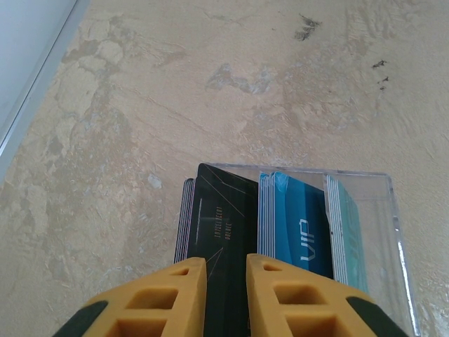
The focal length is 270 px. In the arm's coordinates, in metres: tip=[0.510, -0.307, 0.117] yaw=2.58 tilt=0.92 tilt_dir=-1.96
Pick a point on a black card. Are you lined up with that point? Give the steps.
Black card: pixel (224, 210)
Going straight down, the gripper lands at: (241, 274)
Error right in the image ≈ -0.007 m
Error up in the image ≈ 0.028 m
Image right, in the arm's axes = (cos(yaw), sin(yaw)) = (cos(2.58), sin(2.58)) = (-0.846, 0.533)
Image up, in the arm's axes = (-sin(yaw), cos(yaw)) = (-0.533, -0.846)
Move = error right × image right + error up × image up = -0.007 × (-0.846, 0.533) + 0.028 × (-0.533, -0.846) = (-0.009, -0.027) m
Target = tip + move = (0.510, -0.307) + (-0.009, -0.027) = (0.501, -0.334) m
Distance to move = √((-0.009)² + (-0.027)²) = 0.028 m
Lined up (within 0.02 m)? 0.028 ≥ 0.02, so no
